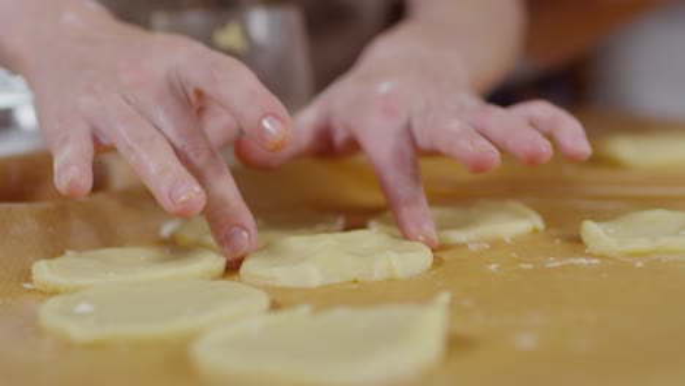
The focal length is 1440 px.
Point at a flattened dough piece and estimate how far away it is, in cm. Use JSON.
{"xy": [148, 310], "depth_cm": 56.4}
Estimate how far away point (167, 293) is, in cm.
58.4
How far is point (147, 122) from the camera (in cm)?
64.5
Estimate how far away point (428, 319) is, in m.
0.512
